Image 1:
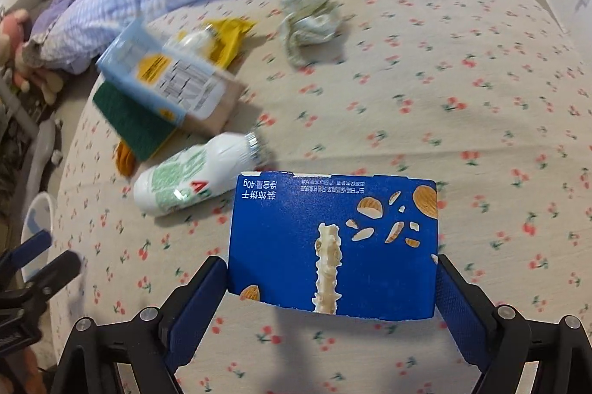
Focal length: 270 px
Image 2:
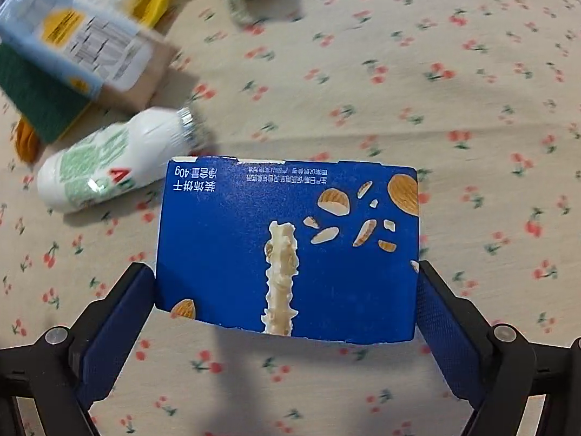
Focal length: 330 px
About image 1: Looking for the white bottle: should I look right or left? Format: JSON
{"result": "left"}
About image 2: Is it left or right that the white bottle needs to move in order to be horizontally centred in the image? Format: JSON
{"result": "right"}
